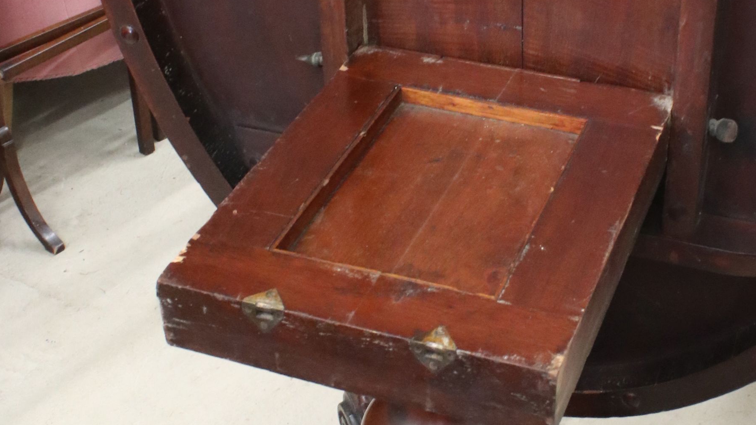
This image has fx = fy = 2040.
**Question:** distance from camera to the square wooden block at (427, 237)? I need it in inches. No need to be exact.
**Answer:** 69 inches

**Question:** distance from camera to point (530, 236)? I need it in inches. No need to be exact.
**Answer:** 69 inches

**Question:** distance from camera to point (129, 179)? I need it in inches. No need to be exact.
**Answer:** 127 inches

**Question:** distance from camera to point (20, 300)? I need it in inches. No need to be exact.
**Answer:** 114 inches

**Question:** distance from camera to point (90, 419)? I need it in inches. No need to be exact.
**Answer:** 104 inches

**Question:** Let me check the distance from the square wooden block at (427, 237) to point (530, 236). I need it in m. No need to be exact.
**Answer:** 0.09 metres

